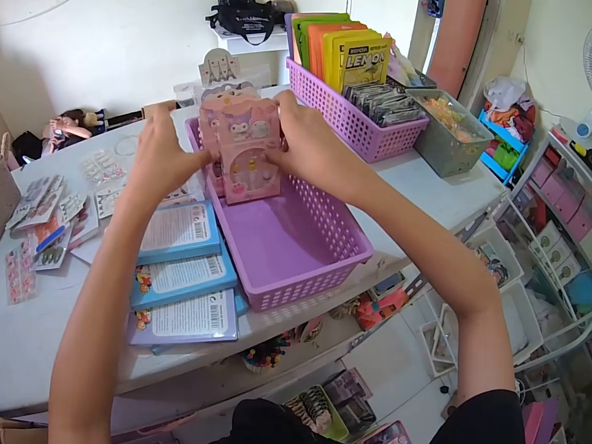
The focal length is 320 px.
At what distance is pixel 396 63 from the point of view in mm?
517

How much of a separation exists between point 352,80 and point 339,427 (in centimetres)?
124.3

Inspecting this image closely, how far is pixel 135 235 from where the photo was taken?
218 mm

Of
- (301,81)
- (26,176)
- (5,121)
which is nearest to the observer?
(26,176)

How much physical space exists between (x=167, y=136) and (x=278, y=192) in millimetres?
160

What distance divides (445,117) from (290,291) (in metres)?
0.385

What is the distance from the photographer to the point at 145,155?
237 mm

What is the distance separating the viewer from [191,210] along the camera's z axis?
302 mm

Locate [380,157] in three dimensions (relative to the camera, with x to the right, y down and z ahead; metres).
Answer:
(0.127, -0.093, 0.447)

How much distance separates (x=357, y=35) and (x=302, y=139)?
0.252 meters

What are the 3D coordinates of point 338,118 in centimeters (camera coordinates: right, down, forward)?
(7.0, -15.6, 46.1)

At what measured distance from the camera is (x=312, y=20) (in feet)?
1.383

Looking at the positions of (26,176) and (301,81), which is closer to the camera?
(26,176)

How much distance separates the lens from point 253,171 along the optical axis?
1.152 ft

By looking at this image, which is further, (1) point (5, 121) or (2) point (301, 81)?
(1) point (5, 121)

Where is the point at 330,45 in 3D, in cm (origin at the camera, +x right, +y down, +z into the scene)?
(6.1, -24.6, 39.5)

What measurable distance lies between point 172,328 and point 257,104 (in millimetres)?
233

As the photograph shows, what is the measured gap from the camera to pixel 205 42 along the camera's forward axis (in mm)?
1958

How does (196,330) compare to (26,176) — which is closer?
(196,330)

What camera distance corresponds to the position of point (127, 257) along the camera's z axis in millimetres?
213

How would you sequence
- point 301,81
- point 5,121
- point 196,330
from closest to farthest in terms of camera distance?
point 196,330 → point 301,81 → point 5,121

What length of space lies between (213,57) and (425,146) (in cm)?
34.2

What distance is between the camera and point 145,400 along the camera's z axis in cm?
56.8
